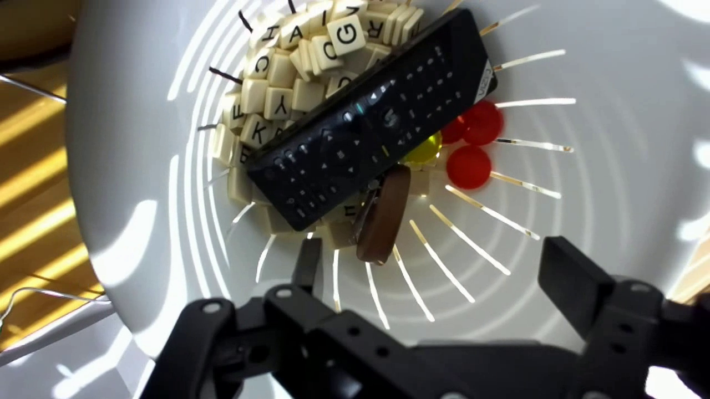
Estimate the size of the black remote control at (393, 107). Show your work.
Physical size ≈ 15.7 cm
Opposite edges: (269, 199), (482, 42)
Size in pixels = √((482 − 269)² + (199 − 42)²) = 265 px
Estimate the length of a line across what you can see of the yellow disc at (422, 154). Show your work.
Physical size ≈ 2.5 cm
Opposite edges: (412, 163), (441, 140)
Size in pixels = √((441 − 412)² + (163 − 140)²) = 37 px
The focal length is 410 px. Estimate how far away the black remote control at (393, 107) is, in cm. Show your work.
Depth = focal length × physical size ÷ size in pixels = 410 × 15.7 ÷ 265 = 24.3 cm
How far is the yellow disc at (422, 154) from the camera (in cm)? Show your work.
Depth = focal length × physical size ÷ size in pixels = 410 × 2.5 ÷ 37 = 27.7 cm
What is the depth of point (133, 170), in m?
0.142
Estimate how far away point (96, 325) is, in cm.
28.4
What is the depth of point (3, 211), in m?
0.253
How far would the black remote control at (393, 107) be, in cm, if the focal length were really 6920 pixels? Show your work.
Depth = focal length × physical size ÷ size in pixels = 6920 × 15.7 ÷ 265 = 410.0 cm
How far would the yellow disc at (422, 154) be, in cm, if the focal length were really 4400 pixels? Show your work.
Depth = focal length × physical size ÷ size in pixels = 4400 × 2.5 ÷ 37 = 297.3 cm
